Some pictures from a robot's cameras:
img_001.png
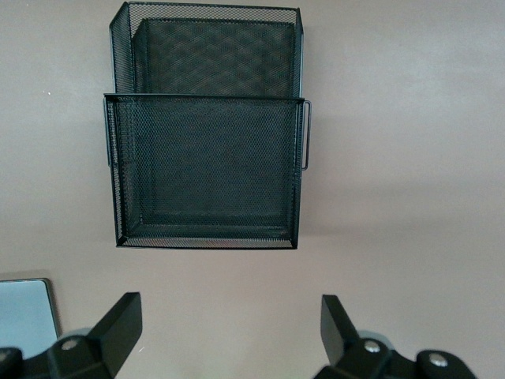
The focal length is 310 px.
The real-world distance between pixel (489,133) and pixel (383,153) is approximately 191mm.
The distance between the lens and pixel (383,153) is 541mm.
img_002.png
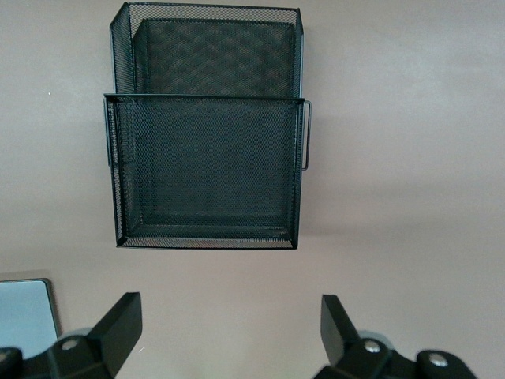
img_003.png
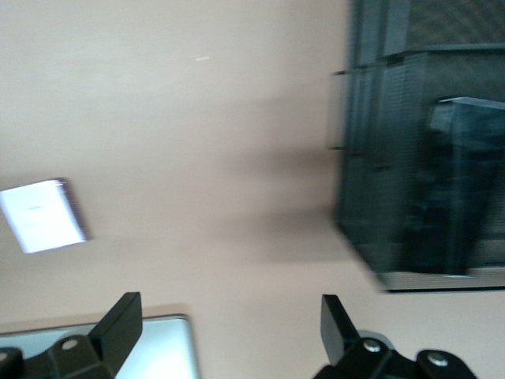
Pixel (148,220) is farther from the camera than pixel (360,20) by 99mm.
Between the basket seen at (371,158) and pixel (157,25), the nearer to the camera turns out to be the basket seen at (371,158).
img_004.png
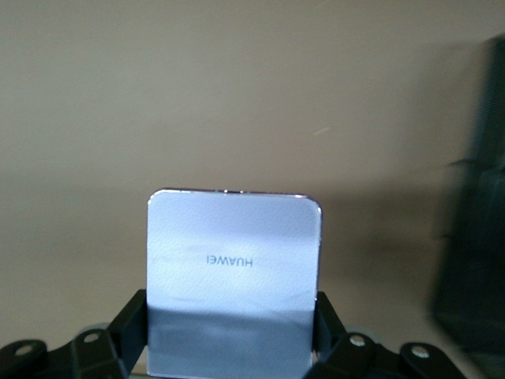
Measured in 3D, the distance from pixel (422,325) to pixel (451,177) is 186mm.
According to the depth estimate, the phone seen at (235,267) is 131mm from the camera.
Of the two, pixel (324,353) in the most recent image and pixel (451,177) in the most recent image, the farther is pixel (451,177) in the most recent image.
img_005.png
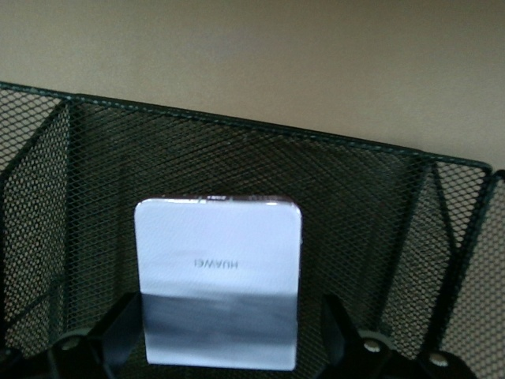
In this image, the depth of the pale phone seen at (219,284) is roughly 133mm.
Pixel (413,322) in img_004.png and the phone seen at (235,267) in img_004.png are 346mm apart.
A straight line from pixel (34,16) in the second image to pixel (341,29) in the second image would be 494mm long.
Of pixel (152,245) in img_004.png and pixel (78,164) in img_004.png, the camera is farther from pixel (78,164) in img_004.png.
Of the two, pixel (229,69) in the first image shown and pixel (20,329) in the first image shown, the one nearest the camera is pixel (229,69) in the first image shown.
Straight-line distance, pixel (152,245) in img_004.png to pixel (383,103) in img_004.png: 300mm.
